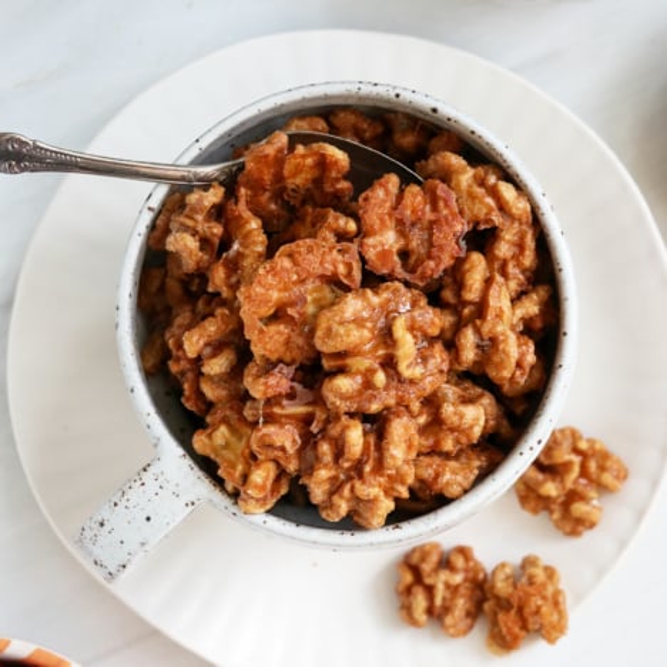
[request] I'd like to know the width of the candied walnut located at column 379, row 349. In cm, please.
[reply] 2.8 cm
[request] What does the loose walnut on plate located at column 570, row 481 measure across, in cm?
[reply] 2.5 cm
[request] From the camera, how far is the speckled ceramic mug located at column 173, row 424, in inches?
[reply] 14.3 in
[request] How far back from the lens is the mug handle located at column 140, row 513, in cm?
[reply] 33.8 cm
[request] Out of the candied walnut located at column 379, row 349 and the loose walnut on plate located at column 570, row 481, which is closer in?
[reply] the candied walnut
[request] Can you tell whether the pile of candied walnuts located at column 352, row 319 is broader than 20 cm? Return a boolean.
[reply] false
